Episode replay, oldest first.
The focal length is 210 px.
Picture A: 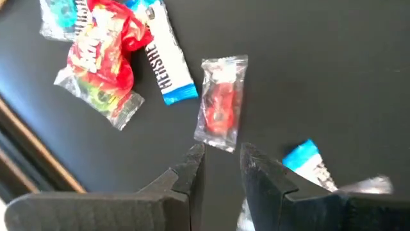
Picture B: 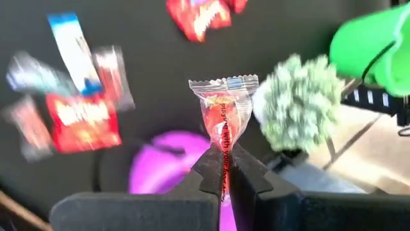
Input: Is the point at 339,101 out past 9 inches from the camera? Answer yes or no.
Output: Yes
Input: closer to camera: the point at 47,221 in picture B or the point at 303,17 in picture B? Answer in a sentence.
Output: The nearer one is the point at 47,221 in picture B.
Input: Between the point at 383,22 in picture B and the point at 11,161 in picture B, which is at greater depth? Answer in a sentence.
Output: I'd go with the point at 383,22 in picture B.
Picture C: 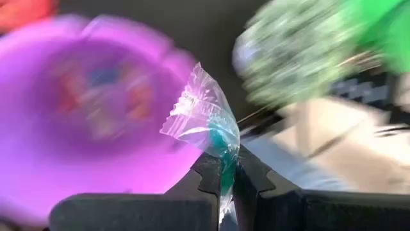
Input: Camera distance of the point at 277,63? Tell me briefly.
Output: 10 inches from the camera.
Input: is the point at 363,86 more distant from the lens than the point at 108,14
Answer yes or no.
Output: Yes
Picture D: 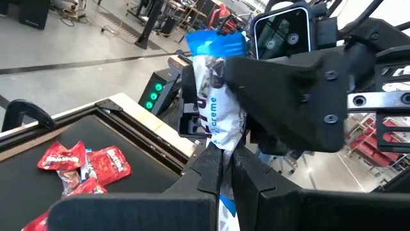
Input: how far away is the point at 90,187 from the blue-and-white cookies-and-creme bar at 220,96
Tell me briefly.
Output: About 16 inches apart.
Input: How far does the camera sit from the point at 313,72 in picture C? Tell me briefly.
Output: Estimated at 9 inches.
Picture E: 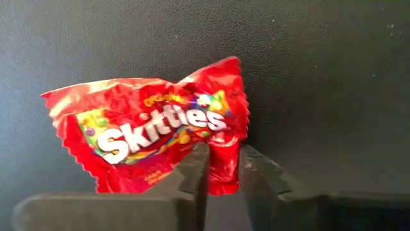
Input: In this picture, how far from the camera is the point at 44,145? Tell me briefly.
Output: Close to 4 inches.
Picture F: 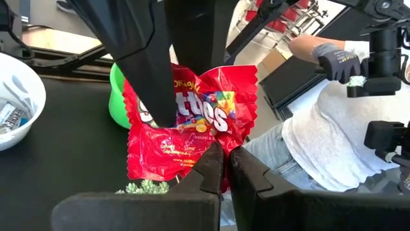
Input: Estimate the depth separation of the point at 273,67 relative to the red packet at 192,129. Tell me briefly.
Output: Looks like 132 inches.
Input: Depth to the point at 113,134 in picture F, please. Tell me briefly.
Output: Somewhere near 20 inches.
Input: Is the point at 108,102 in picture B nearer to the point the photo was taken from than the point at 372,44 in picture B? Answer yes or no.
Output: Yes
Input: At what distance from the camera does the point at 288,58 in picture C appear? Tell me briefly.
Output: Depth: 9 inches.
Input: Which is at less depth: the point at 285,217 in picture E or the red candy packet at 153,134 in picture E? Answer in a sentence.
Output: It looks like the point at 285,217 in picture E is nearer.
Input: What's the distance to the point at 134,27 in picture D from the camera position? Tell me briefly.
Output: Approximately 191 inches.
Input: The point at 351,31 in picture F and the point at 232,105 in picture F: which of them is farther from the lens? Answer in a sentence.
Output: My answer is the point at 351,31 in picture F.
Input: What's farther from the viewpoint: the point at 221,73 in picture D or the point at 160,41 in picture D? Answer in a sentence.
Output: The point at 160,41 in picture D is more distant.
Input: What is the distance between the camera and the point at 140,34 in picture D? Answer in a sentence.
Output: The point at 140,34 in picture D sits about 167 inches away.
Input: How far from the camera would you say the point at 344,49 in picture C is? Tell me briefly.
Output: Approximately 10 inches.
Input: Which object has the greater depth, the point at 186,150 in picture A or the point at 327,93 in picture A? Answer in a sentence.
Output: I'd go with the point at 186,150 in picture A.
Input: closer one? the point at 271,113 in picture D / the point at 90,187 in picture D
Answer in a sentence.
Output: The point at 271,113 in picture D is nearer.
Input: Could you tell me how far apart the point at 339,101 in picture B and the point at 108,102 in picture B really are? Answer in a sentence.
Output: It comes to 13 inches.
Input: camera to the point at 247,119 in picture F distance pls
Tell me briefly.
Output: Looks like 4 inches.
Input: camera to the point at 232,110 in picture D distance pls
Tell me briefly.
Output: Approximately 4 inches.
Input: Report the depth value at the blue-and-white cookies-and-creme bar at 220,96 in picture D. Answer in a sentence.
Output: It's roughly 4 inches from the lens.
